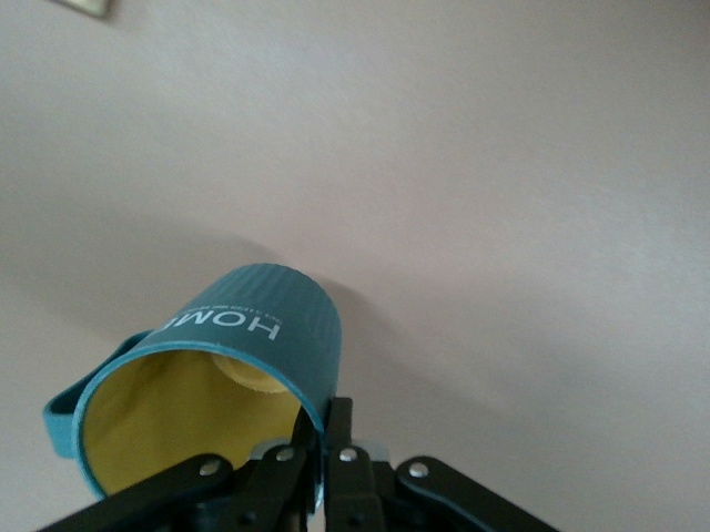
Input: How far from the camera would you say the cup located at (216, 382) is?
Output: About 21.9 centimeters
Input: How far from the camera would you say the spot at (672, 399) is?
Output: About 26.8 centimeters
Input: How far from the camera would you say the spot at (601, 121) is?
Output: About 24.2 centimeters
